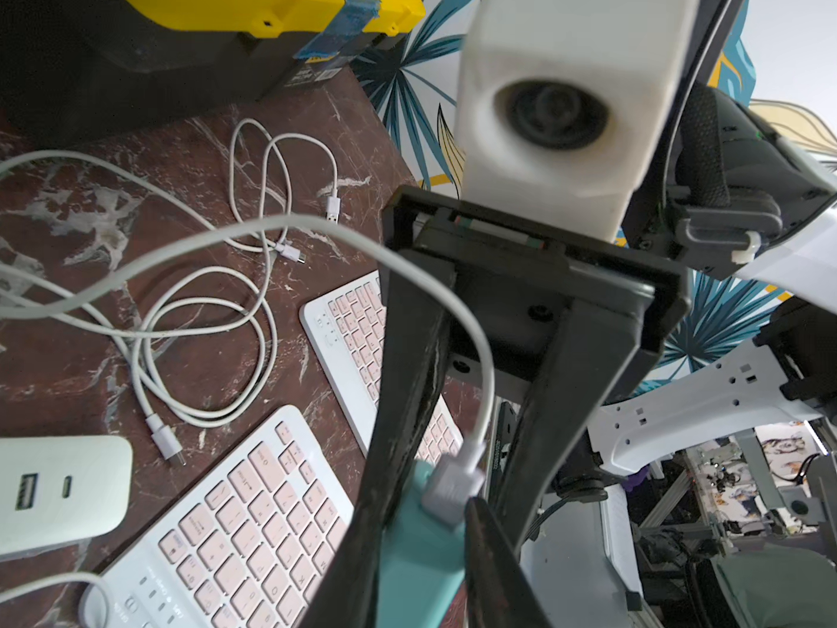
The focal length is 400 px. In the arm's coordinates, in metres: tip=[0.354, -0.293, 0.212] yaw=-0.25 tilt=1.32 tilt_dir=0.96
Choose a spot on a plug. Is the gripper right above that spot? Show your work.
Plug: pixel (164, 437)
Spot straight below the gripper: (91, 570)
Error right in the image: about 0.008 m
Error up in the image: about 0.059 m
Image right, in the arm's axes = (cos(yaw), sin(yaw)) = (cos(-0.25), sin(-0.25)) = (0.969, -0.247)
Image up, in the arm's axes = (-sin(yaw), cos(yaw)) = (0.247, 0.969)
Move = error right * image right + error up * image up = 0.008 * (0.969, -0.247) + 0.059 * (0.247, 0.969) = (0.022, 0.055) m
New position = tip + move = (0.354, -0.293) + (0.022, 0.055) = (0.376, -0.238) m
Distance to move = sqrt(0.022^2 + 0.055^2) = 0.059 m
Lined up (within 0.02 m)? 0.059 >= 0.02, so no
